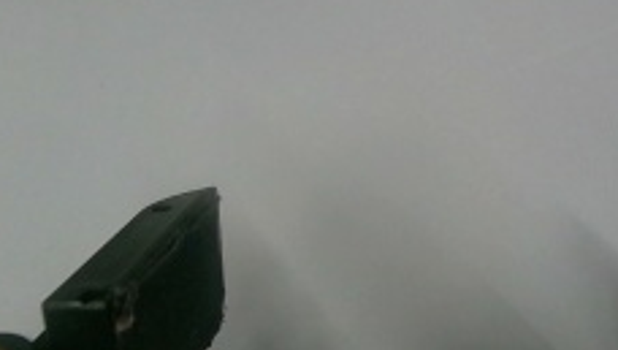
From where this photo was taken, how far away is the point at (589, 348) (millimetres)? 117 mm.
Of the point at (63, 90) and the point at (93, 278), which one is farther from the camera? The point at (63, 90).
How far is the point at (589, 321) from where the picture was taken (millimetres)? 121 mm.
